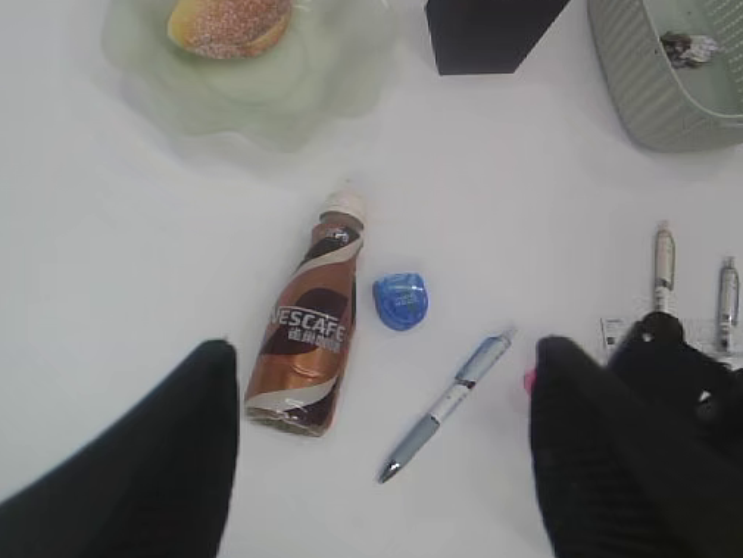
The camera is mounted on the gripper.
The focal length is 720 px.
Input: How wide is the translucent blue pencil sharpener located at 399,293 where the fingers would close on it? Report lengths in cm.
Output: Looks like 3.7 centimeters.
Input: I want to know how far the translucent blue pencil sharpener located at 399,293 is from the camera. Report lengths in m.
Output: It's 0.519 meters away.
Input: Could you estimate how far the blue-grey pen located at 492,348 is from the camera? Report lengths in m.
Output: Roughly 0.533 meters.
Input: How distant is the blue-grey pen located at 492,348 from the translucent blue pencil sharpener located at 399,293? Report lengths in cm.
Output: Approximately 8.2 centimeters.
